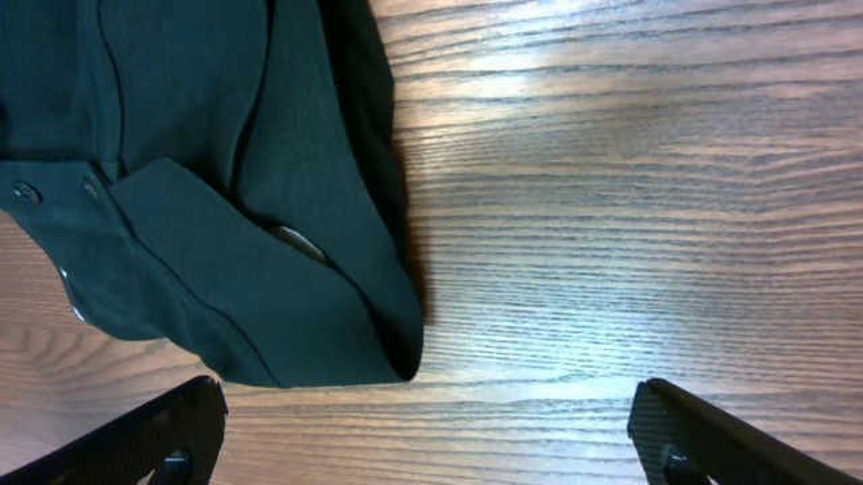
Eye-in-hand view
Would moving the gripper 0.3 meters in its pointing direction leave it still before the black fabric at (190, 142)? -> No
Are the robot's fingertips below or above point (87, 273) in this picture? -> Below
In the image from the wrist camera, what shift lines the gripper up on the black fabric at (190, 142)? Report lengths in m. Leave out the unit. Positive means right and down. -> -0.110, -0.029
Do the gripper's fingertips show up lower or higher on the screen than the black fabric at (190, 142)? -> Lower
